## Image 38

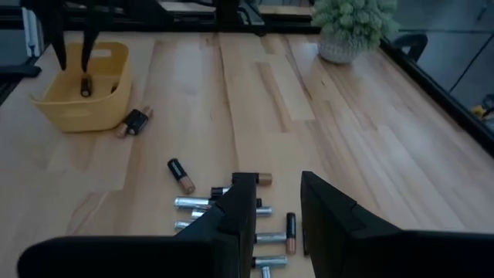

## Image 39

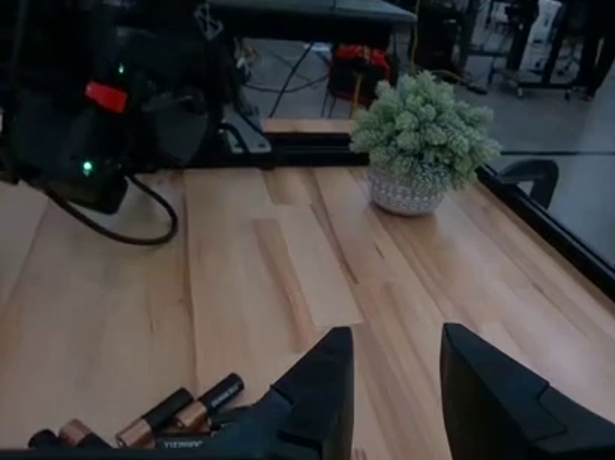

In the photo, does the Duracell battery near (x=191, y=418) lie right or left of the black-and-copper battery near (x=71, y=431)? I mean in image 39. Right.
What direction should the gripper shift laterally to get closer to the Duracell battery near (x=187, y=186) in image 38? Left.
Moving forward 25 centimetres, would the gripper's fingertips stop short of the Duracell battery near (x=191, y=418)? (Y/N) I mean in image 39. N.
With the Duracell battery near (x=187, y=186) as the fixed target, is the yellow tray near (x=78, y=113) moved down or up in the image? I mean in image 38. Down.
